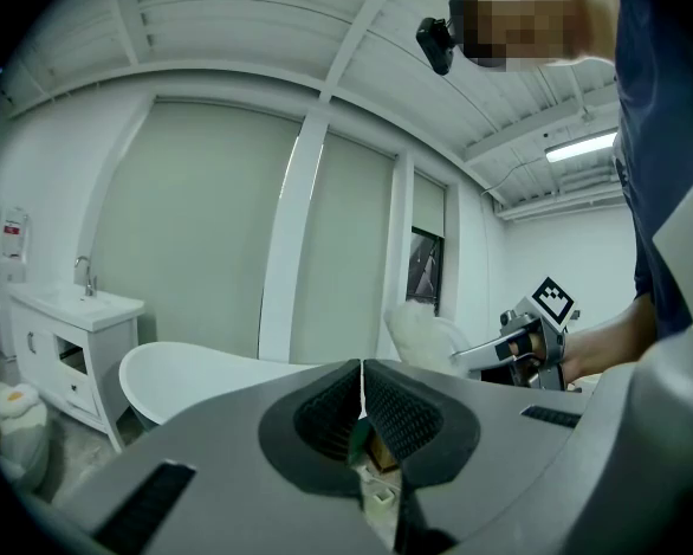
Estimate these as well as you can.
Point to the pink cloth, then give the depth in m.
not in frame

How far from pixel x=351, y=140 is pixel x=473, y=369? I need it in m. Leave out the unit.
1.92

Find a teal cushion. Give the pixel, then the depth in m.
not in the image

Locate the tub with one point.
x=205, y=380

